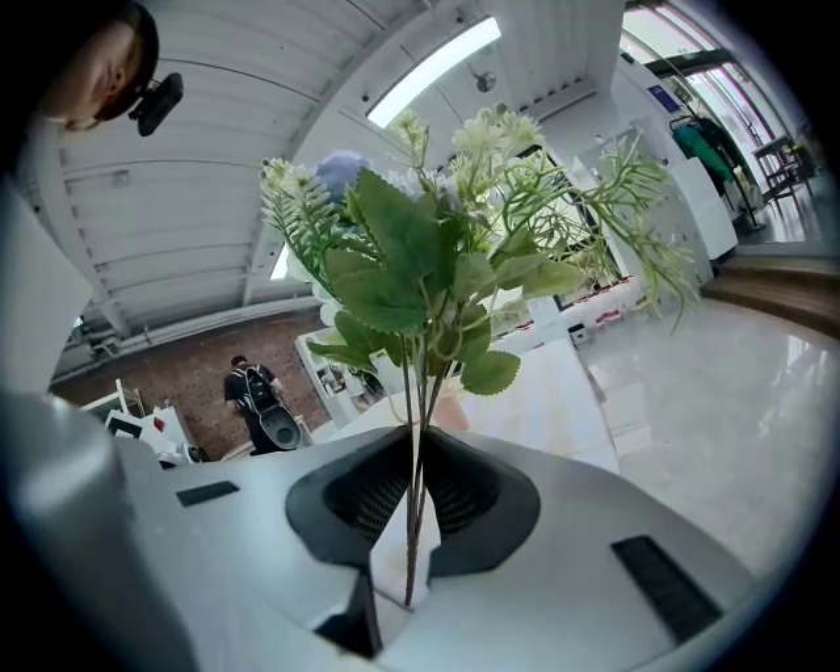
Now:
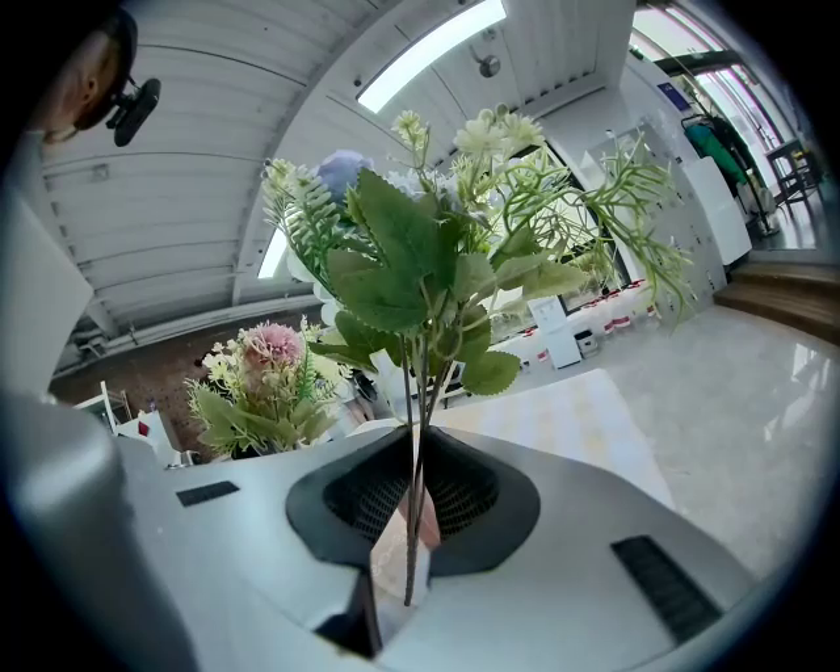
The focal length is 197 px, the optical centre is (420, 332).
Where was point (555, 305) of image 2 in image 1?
[549, 300]
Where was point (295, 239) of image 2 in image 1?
moved
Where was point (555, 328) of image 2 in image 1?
[549, 322]
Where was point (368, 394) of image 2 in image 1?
[374, 389]
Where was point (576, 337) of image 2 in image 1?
[570, 331]
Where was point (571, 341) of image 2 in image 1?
[565, 335]
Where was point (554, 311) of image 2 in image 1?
[548, 306]
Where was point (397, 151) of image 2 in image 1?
[399, 155]
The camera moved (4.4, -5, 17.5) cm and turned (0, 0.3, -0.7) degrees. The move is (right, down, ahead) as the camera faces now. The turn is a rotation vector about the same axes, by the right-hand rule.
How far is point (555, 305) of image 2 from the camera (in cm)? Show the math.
In image 1: (549, 300)
Lens distortion: too large to triangulate
Estimated depth ≈ 173.3 cm
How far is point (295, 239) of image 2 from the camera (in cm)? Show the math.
In image 1: it moved, so can't triangulate
Estimated depth ≈ 10.1 cm
